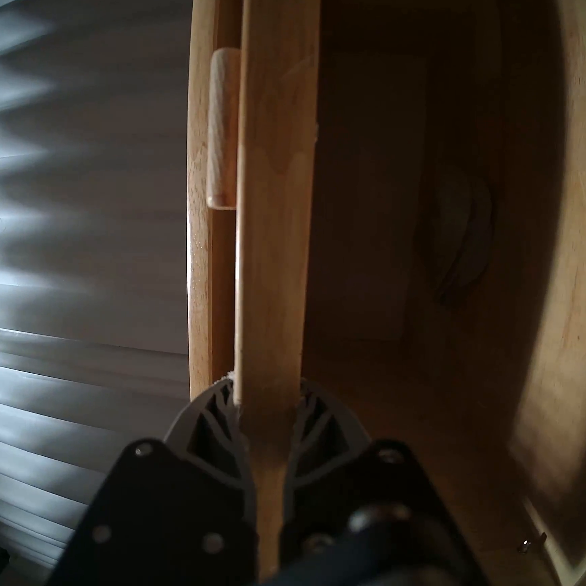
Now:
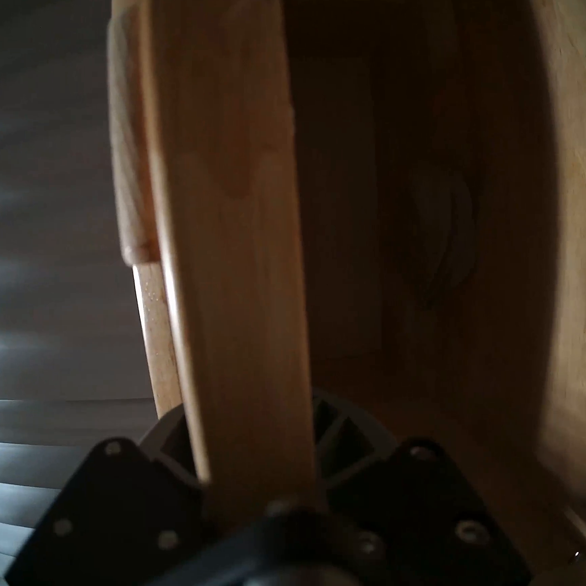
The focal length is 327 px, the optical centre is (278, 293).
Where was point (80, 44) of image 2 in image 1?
[156, 12]
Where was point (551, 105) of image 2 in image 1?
[565, 128]
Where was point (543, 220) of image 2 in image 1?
[545, 232]
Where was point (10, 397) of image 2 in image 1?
[55, 334]
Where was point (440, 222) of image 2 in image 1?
[458, 222]
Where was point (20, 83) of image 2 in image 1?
[95, 43]
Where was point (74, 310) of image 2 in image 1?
[125, 262]
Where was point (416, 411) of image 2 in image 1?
[413, 393]
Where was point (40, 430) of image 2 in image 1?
[77, 367]
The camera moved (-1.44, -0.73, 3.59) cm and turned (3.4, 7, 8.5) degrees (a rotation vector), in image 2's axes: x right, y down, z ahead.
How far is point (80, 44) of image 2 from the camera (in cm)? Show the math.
Same point in image 1: (156, 12)
Lens distortion: too large to triangulate
Depth by eye ~ 78.8 cm
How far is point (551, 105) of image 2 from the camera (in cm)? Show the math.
Same point in image 1: (565, 128)
Lens distortion: too large to triangulate
Depth by eye ~ 14.1 cm
